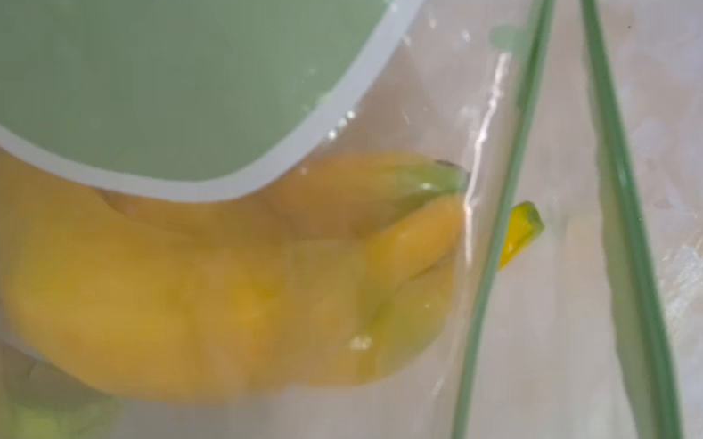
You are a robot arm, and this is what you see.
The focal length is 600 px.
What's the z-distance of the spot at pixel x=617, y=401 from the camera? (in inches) 8.5 inches
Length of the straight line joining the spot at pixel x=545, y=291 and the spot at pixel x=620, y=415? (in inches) 1.9 inches
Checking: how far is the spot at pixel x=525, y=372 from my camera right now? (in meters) 0.223 meters
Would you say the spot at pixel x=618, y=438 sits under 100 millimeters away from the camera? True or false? false
